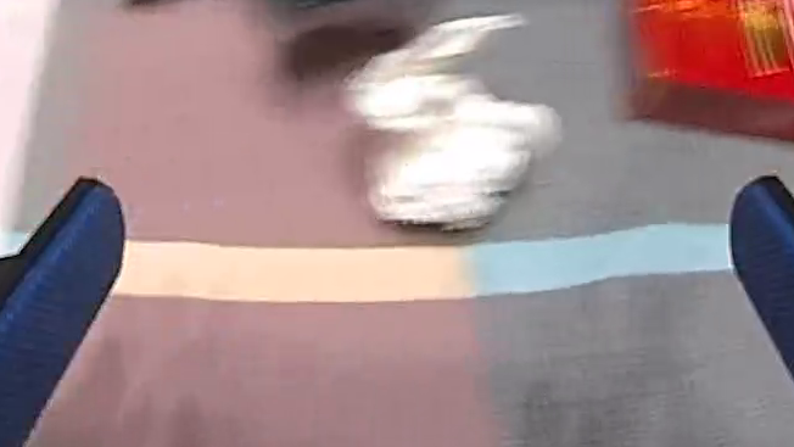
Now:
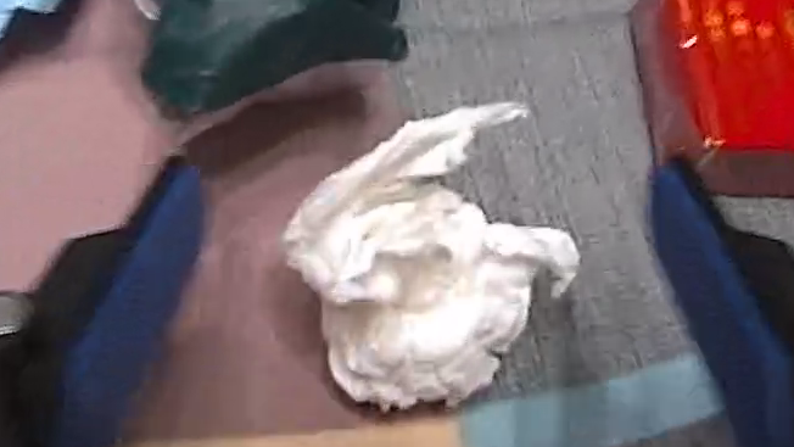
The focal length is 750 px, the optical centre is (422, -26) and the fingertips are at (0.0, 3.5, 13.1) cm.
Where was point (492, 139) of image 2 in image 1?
[498, 39]
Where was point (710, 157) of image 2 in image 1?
[662, 93]
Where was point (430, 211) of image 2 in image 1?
[450, 84]
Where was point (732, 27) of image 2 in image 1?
[685, 1]
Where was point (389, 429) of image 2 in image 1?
[411, 248]
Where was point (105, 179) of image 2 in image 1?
[231, 75]
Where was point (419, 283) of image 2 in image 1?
[436, 134]
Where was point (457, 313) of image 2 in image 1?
[465, 158]
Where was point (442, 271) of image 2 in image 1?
[455, 127]
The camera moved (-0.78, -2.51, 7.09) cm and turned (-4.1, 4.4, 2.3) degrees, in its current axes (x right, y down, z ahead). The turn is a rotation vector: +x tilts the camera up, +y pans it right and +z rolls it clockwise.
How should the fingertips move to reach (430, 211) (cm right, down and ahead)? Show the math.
In image 1: (450, 84)
Lens distortion: small
With the camera's turn undone = (450, 84) rotated by (4.1, -4.4, -2.3) degrees = (396, 30)
Disparity in y = 30 − 211 = -181 px
Pixels from centre = 30 − (-26) = 56 px
Depth = (focal length × move down − pixels from centre × move ahead) / disparity = (750 × (-2.51) − 56 × 7.09) / (-181) = (-1882.5 − 397.04) / (-181) = -2279.54 / (-181) = 12.6 cm
Right of the camera = (x − centre x) × depth / focal length = (430 − 422) × 12.6 / 750 = 0.1 cm
Down from the camera = (y − centre y) × depth / focal length = (211 − (-26)) × 12.6 / 750 = 4.0 cm
From the fingertips = (right, down, depth) − fingertips = (0.1, 4.0, 12.6) − (0.0, 3.5, 13.1) = (0.1, 0.5, -0.5) cm
Between the fingers? yes
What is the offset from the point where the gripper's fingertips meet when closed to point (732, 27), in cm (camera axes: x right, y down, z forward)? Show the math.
In image 1: (685, 1)
Lens distortion: significant, but it mostly cancels in the depth
With the camera's turn undone = (685, 1) rotated by (4.1, -4.4, -2.3) degrees = (622, -62)
Disparity in x = 622 − 732 = -110 px
Pixels from centre = 622 − 422 = 200 px
Depth = (focal length × move right − pixels from centre × move ahead) / disparity = (750 × (-0.78) − 200 × 7.09) / (-110) = (-585 − 1418) / (-110) = -2003 / (-110) = 18.2 cm
Right of the camera ≈ 8.0 cm
Down from the camera ≈ 1.4 cm
From the fingertips = (right, down, depth) − fingertips = (8.0, 1.4, 18.2) − (0.0, 3.5, 13.1) = (8.0, -2.1, 5.1) cm
Between the fingers? no
